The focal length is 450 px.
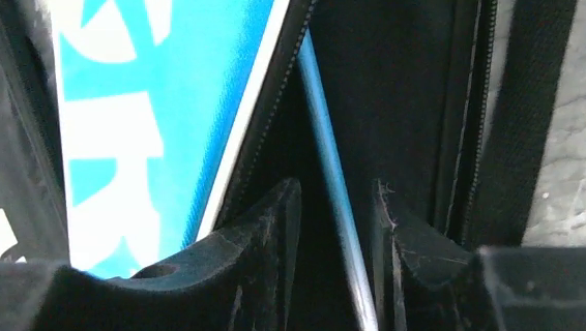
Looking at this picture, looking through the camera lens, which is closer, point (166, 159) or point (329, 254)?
point (166, 159)

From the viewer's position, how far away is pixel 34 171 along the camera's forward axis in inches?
10.60

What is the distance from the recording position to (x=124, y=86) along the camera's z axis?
0.429 feet

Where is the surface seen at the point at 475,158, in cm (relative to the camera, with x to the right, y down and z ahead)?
(6.5, -0.2, 15.4)

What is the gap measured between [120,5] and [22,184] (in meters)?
0.19

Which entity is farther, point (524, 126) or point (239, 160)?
point (524, 126)

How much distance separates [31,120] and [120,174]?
16.2cm

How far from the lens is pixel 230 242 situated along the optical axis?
93mm

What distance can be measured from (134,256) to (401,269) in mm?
95

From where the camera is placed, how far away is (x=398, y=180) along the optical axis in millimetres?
166

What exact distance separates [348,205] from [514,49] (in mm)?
80

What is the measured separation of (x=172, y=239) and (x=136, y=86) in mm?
44

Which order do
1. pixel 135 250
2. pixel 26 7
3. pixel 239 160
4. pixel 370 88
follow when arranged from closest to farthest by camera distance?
pixel 239 160 → pixel 135 250 → pixel 370 88 → pixel 26 7

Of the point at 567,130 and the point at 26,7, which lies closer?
the point at 567,130

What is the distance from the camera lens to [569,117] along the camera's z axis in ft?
0.44

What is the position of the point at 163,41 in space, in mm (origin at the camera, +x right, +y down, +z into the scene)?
(-34, -33, 122)

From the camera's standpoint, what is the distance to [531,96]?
0.14 metres

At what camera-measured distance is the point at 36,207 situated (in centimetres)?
27.1

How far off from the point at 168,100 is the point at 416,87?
0.09m

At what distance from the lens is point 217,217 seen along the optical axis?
0.13 meters

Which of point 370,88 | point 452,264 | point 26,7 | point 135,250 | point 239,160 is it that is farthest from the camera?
point 26,7

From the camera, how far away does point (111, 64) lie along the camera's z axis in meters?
0.13

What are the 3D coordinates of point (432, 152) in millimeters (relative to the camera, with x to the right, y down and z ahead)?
(52, -5, 161)
